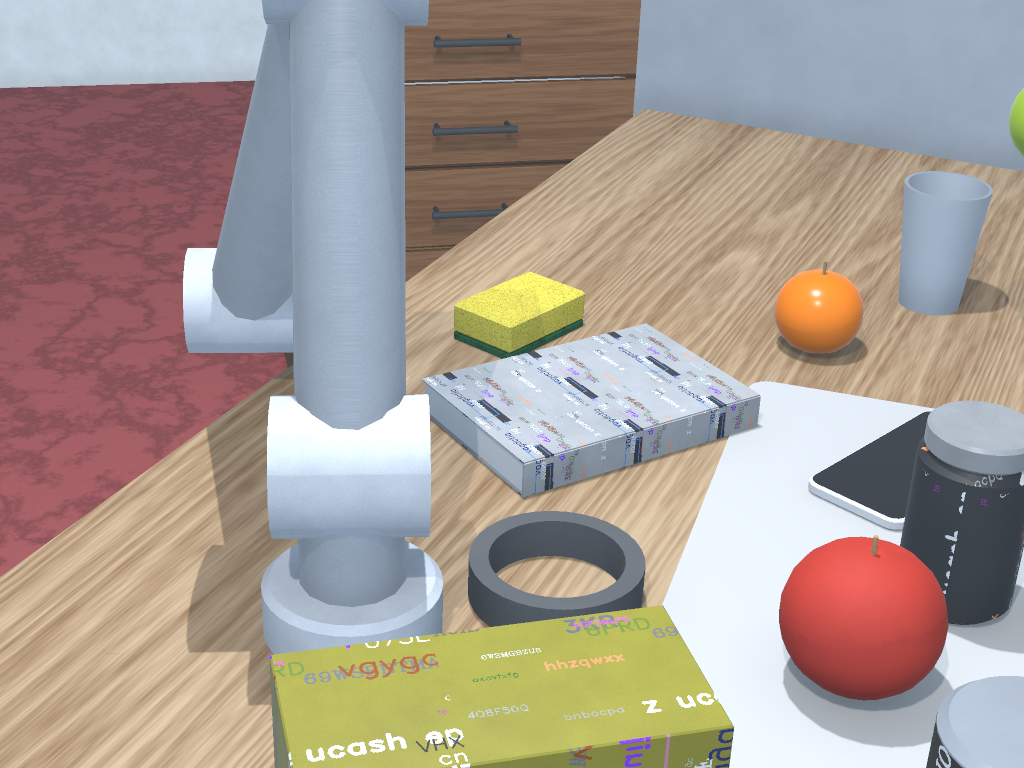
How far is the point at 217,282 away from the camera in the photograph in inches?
39.50

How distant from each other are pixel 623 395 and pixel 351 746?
468 mm

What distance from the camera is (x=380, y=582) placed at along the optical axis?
781 millimetres

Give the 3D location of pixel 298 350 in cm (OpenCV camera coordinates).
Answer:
(-10.5, -1.6, 75.4)

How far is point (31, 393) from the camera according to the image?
2475 mm

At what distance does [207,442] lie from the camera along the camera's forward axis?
1.00 m

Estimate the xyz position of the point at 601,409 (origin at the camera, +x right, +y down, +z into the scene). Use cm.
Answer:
(5.8, 1.7, 100.2)

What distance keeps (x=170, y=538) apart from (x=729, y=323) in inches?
19.31

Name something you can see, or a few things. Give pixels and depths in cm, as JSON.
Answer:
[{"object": "jar", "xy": [969, 507], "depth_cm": 80.4}, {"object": "cup", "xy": [939, 238], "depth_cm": 118.0}]

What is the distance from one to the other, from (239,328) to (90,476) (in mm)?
1319

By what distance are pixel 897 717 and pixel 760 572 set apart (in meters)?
0.14

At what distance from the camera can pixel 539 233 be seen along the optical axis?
1.34m

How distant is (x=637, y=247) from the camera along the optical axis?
4.340 feet

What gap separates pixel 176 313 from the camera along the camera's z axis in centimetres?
276.5

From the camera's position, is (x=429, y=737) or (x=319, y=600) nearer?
(x=429, y=737)

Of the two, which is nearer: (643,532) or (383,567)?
(383,567)

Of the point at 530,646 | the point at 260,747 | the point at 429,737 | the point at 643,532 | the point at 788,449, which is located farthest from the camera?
the point at 788,449

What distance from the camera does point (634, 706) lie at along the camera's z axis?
24.42 inches
